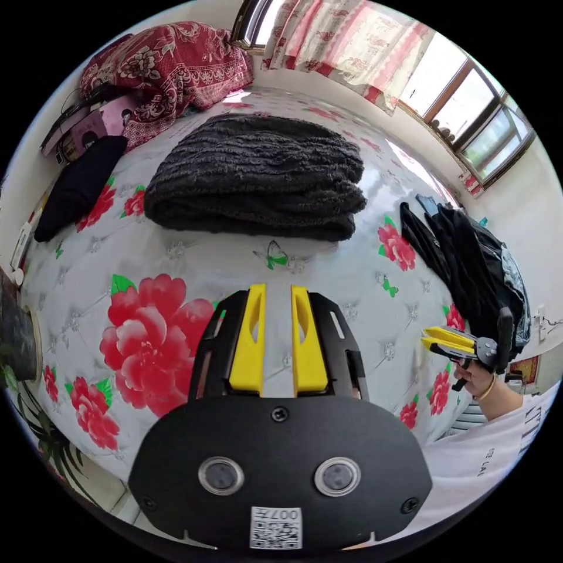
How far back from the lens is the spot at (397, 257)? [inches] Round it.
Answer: Depth: 13in.
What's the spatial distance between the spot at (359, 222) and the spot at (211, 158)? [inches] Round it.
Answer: About 12in apart.
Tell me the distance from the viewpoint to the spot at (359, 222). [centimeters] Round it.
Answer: The camera is 33cm from the spot at (359, 222).
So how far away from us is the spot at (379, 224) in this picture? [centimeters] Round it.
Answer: I'd estimate 35cm.
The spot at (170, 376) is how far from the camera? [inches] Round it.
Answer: It's roughly 6in from the lens.
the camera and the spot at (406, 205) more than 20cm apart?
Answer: yes
